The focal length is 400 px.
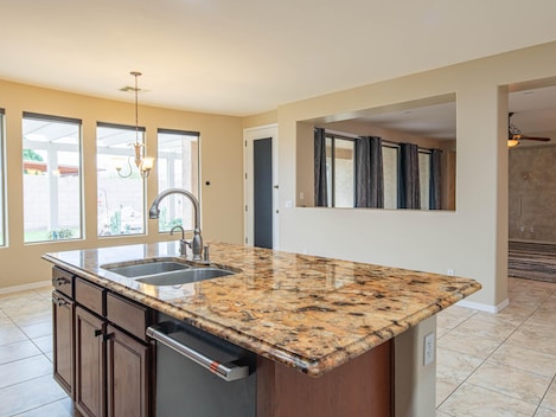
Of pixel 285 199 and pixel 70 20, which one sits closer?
pixel 70 20

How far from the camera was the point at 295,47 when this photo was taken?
385 cm

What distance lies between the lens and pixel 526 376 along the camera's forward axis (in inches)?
98.8

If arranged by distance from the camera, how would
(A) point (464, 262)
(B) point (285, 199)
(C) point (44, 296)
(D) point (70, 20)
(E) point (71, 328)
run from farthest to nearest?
(B) point (285, 199)
(C) point (44, 296)
(A) point (464, 262)
(D) point (70, 20)
(E) point (71, 328)

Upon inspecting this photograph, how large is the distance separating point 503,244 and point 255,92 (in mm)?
3682

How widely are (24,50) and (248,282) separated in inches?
150

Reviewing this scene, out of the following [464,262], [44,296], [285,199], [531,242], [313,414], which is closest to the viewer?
[313,414]

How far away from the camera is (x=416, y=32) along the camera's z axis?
11.0 ft

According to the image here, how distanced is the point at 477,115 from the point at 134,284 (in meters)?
3.73

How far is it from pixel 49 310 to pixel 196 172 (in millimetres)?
3226

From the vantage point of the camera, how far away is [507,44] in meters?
3.53

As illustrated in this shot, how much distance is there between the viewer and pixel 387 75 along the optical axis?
15.1 feet

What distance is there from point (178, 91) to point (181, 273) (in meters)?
3.96

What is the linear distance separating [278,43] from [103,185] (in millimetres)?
3668

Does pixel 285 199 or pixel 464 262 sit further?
pixel 285 199

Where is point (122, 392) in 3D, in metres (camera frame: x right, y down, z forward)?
(-0.65, 0.79, 1.74)

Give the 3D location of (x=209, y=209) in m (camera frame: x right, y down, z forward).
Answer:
(-1.17, 0.02, 7.01)

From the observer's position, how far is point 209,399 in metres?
1.29

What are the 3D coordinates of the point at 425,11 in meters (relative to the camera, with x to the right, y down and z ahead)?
(1.12, -1.50, 2.97)

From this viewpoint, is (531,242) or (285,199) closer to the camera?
(285,199)

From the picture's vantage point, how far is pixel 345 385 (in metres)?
1.21

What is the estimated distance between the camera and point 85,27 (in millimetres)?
3505

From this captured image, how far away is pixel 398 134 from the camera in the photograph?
28.6 ft
